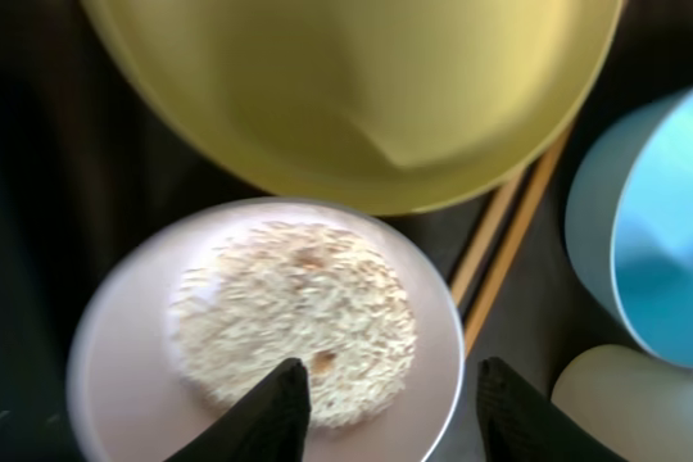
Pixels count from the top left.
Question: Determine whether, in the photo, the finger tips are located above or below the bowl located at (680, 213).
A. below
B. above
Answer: A. below

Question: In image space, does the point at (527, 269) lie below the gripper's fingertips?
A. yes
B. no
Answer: B. no

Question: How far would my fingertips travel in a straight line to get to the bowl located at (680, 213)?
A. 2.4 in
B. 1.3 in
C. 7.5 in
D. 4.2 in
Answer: C. 7.5 in

